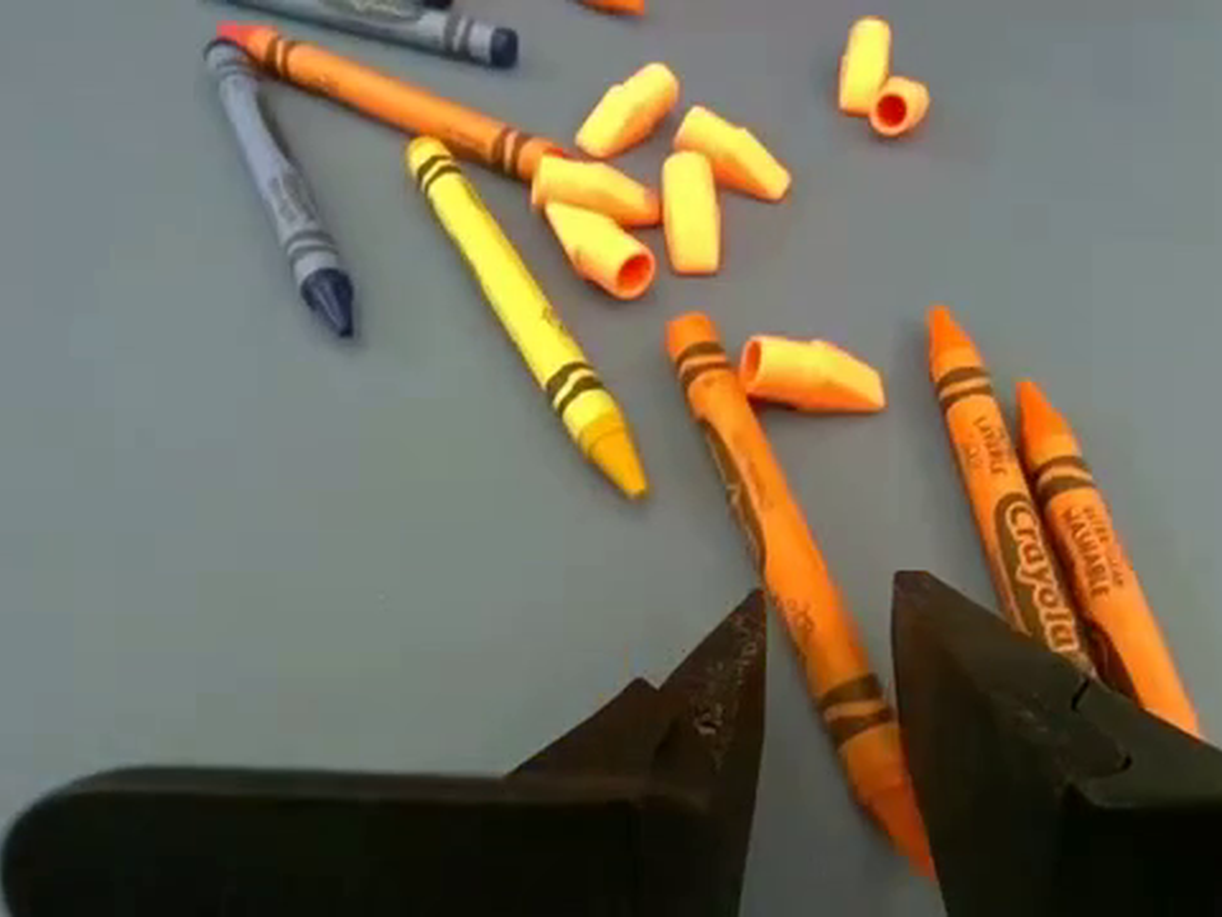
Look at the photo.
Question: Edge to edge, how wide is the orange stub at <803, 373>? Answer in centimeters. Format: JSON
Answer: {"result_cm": 1.1}

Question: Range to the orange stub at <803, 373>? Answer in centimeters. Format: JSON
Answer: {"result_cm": 13.3}

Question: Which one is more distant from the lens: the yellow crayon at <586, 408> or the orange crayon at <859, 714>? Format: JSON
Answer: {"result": "yellow crayon"}

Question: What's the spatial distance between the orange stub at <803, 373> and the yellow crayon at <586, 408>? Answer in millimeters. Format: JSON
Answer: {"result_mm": 35}

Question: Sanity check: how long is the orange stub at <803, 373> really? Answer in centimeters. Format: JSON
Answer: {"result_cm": 2.4}

